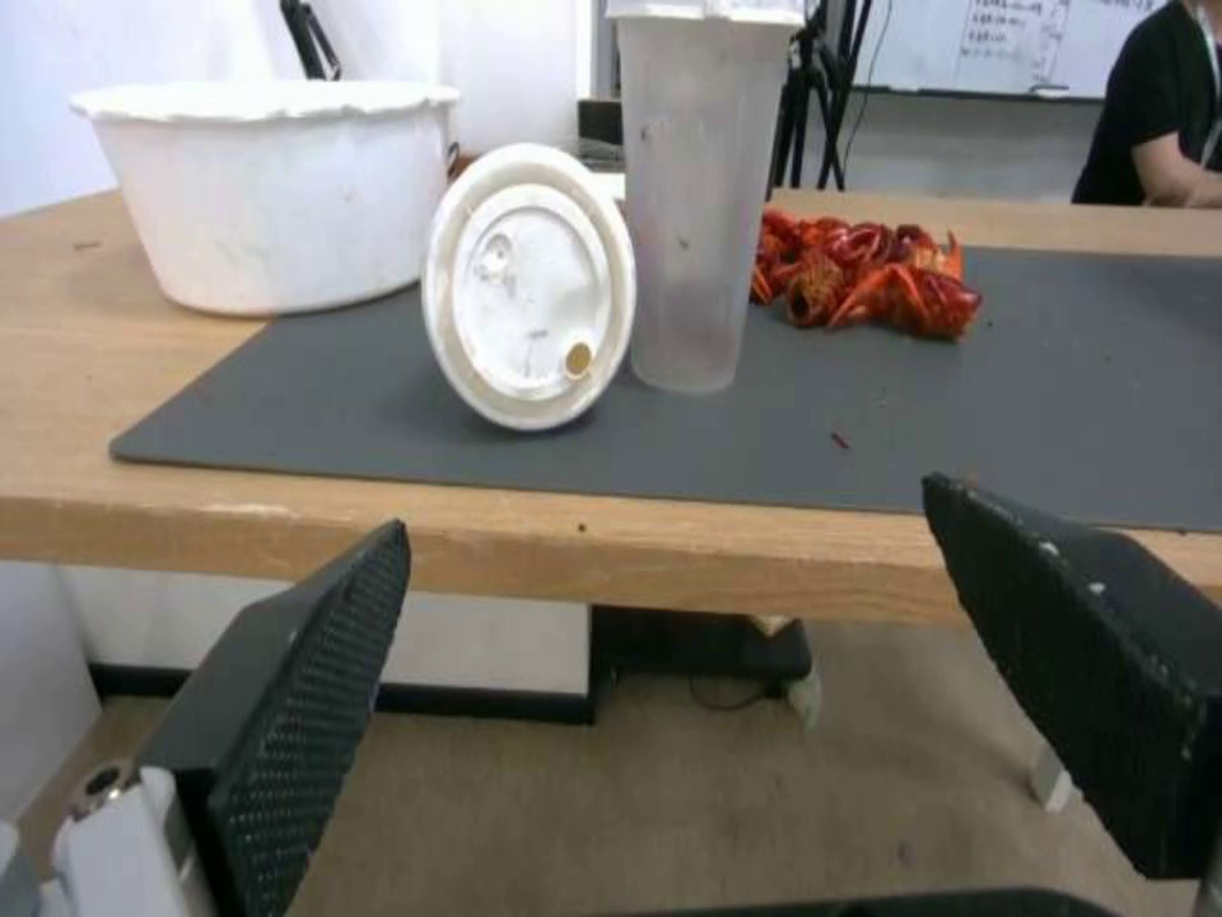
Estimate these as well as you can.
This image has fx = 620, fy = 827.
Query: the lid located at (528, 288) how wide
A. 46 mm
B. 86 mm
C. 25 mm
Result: B
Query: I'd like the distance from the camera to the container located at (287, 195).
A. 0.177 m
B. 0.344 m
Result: B
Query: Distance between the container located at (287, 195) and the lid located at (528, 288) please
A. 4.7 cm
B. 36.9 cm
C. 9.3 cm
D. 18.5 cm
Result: D
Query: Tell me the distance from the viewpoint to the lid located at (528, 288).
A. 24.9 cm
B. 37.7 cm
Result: A
